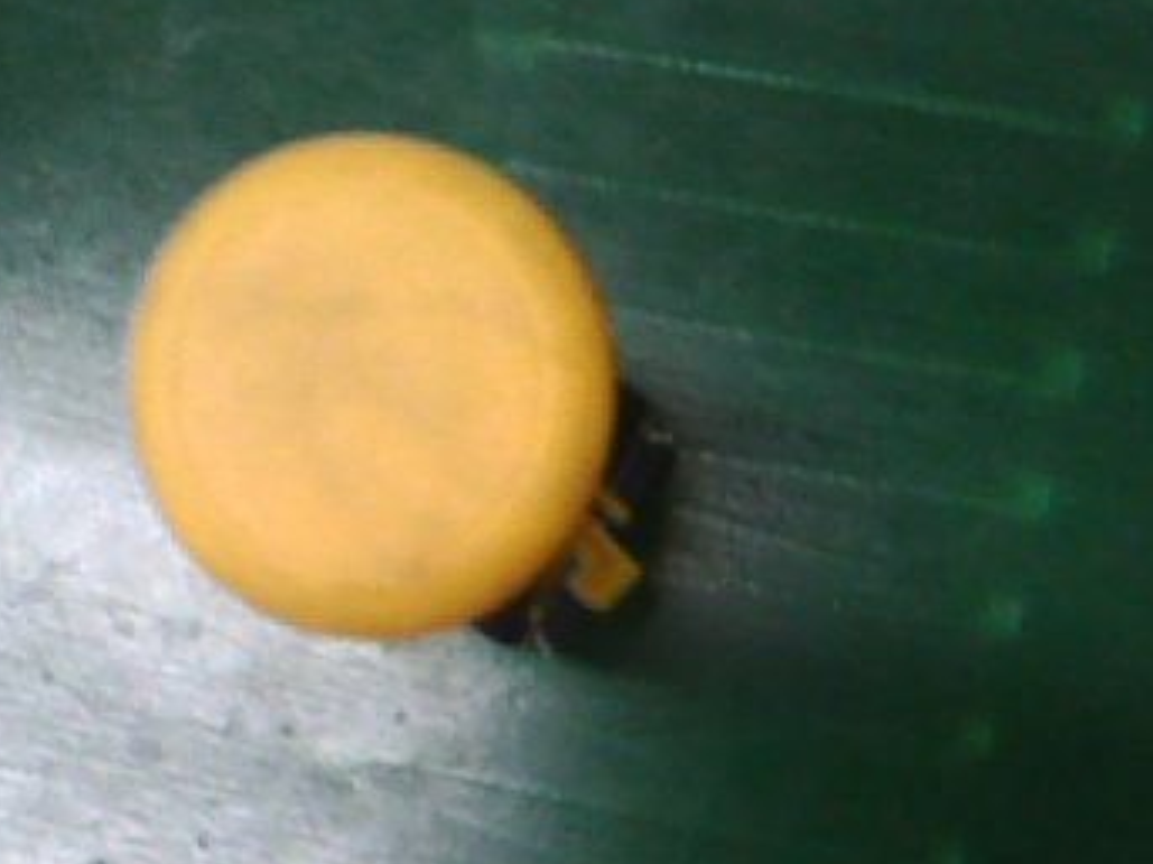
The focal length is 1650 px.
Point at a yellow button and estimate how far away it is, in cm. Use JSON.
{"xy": [371, 347], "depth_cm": 12.9}
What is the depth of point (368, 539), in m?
0.129
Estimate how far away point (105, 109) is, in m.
0.203
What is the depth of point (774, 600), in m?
0.199
